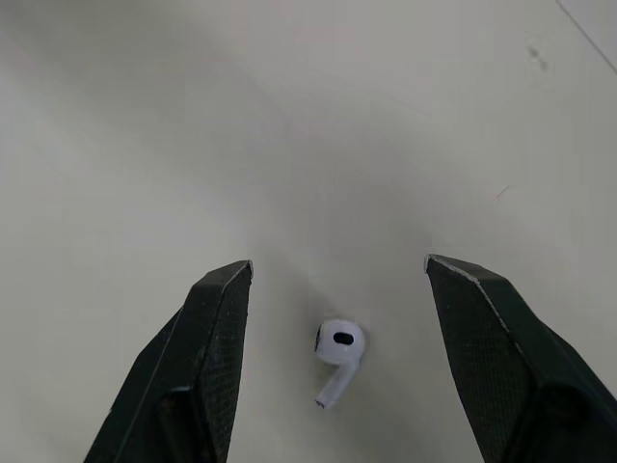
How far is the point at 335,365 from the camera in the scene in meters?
0.127

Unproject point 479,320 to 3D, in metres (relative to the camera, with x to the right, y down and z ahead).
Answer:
(0.032, 0.017, 0.072)

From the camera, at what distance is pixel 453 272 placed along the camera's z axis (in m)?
0.086

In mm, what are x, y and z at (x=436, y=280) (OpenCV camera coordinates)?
(33, 12, 98)

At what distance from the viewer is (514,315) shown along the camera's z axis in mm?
66

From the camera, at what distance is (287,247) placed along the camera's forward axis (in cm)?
13.6

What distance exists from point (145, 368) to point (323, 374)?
7.6 cm

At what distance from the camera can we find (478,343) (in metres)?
0.072

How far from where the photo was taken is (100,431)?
5.6 cm

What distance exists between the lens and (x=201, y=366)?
0.200 feet

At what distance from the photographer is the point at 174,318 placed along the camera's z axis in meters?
0.072

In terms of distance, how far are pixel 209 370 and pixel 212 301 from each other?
13mm

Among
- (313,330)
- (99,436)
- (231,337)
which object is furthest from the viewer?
(313,330)

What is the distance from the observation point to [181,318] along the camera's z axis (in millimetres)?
69

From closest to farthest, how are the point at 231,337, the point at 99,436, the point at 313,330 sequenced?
1. the point at 99,436
2. the point at 231,337
3. the point at 313,330

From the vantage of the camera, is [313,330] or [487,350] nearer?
[487,350]

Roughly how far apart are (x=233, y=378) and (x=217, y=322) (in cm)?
1.6

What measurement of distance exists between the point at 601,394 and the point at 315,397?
84mm

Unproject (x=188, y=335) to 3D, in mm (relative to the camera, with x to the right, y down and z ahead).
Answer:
(-21, 18, 65)

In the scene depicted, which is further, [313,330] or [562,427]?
[313,330]

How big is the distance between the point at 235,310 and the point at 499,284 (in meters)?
0.056
